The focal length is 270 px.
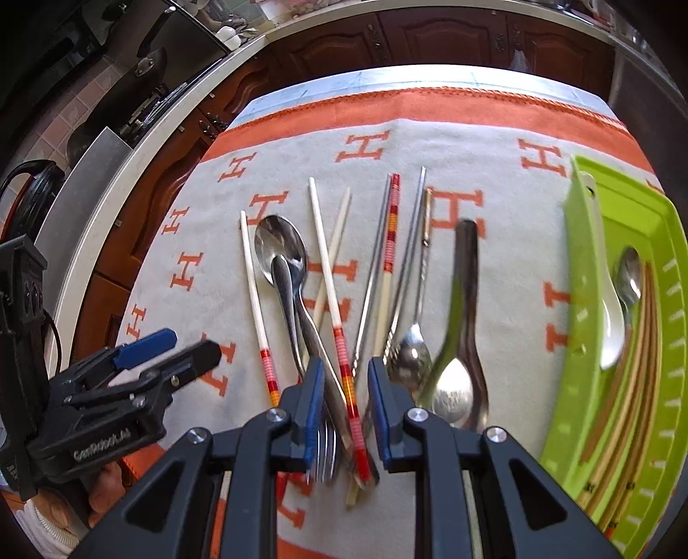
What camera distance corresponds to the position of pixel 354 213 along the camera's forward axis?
0.20 m

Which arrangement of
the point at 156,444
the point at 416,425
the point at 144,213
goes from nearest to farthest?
the point at 416,425, the point at 156,444, the point at 144,213

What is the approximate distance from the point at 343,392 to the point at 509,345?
101 mm

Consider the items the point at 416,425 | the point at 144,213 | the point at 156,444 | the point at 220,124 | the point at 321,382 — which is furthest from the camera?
the point at 220,124

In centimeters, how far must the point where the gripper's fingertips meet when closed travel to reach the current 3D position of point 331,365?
3.3

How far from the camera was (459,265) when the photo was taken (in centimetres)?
12.3

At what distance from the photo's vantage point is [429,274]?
0.16 meters

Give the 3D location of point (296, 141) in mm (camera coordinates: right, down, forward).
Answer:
(-57, -183, 269)

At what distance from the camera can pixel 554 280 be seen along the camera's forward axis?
0.13 meters

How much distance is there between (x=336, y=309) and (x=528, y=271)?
12.9cm

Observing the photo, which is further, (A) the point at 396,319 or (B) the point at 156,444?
(B) the point at 156,444

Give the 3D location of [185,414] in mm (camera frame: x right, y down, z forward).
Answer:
(-142, 105, 186)

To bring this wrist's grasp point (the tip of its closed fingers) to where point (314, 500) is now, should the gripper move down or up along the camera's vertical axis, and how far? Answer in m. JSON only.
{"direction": "down", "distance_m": 0.095}

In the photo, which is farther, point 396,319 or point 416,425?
point 396,319

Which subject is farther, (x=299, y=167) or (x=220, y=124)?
(x=220, y=124)

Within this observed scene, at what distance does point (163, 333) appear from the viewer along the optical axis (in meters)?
0.18

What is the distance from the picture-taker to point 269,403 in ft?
0.54

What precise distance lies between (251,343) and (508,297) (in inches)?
7.16

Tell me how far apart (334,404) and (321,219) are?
0.14 metres

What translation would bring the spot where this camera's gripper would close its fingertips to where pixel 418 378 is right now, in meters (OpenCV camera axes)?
(0.040, 0.010, 0.011)

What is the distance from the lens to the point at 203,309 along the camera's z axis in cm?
21.9

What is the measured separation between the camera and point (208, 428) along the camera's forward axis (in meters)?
0.17

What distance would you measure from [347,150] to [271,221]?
11.2cm

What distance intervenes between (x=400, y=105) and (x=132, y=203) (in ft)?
1.49

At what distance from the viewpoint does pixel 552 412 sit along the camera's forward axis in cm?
10.7

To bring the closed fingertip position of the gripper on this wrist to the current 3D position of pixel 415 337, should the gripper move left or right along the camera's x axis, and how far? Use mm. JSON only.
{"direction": "right", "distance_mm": 39}

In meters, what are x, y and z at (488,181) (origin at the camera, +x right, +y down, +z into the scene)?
(0.114, -0.091, 0.172)
